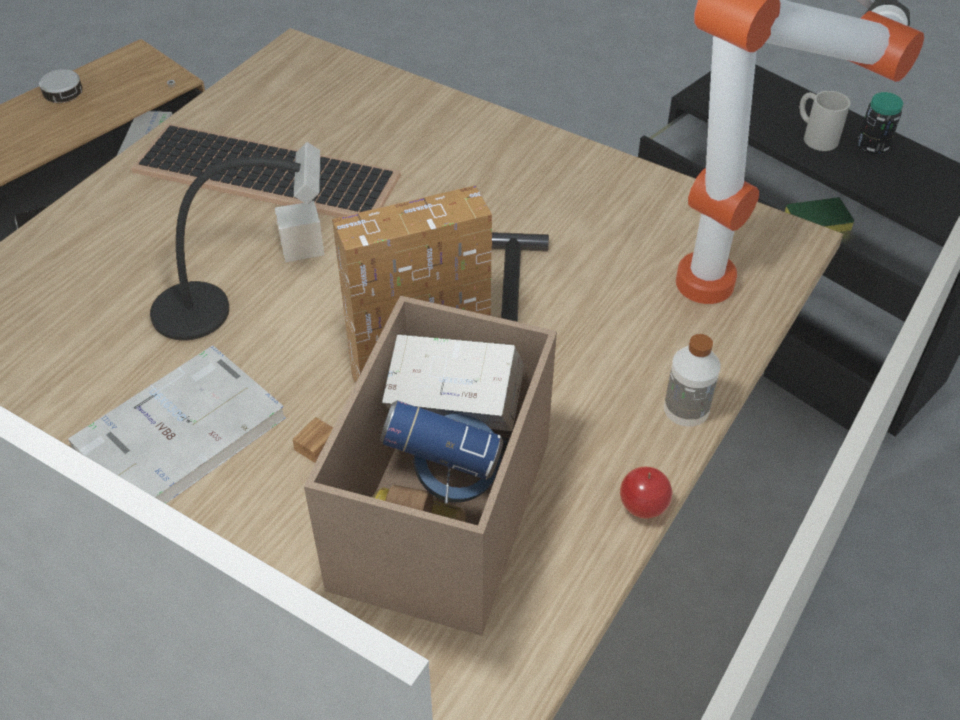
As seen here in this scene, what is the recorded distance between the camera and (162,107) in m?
2.487

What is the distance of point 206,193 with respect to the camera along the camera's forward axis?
72.41 inches

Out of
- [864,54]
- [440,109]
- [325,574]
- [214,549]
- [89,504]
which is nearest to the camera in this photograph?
[214,549]

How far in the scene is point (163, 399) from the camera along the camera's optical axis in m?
1.512

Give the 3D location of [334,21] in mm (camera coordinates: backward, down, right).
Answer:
(-3393, -1035, -445)

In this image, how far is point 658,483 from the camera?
1.381 metres

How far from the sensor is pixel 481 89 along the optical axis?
10.366ft

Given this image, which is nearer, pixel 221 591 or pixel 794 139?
pixel 221 591

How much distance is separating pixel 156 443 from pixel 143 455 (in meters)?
0.024

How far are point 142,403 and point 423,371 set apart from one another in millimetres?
430

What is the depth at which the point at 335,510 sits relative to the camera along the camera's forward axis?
1198 mm

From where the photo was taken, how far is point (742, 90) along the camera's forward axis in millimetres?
1370

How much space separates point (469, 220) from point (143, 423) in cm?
52.2

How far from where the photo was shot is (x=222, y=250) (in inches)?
68.79

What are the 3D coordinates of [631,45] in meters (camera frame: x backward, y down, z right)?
(-3.311, -0.938, 0.452)

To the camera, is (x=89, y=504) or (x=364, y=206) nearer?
(x=89, y=504)

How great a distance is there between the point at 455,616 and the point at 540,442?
25.5 cm
